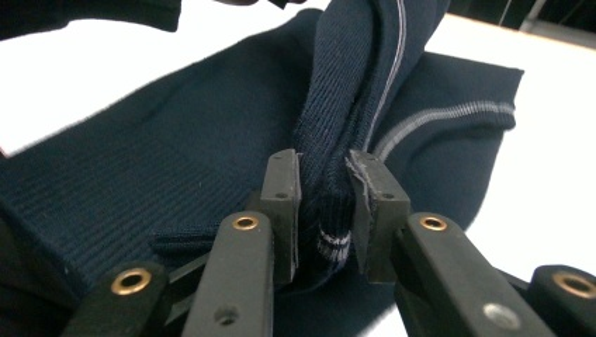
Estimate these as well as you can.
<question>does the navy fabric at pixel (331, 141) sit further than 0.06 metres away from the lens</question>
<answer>yes</answer>
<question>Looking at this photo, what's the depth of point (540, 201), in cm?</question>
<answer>Roughly 19.2 centimetres.</answer>
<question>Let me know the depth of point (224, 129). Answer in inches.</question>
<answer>The camera is 7.6 inches from point (224, 129).</answer>
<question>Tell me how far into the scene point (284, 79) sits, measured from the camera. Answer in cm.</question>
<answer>23.7 centimetres.</answer>
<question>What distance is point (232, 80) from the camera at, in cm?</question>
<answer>22.4 centimetres or so.</answer>
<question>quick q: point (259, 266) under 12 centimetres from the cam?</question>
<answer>yes</answer>
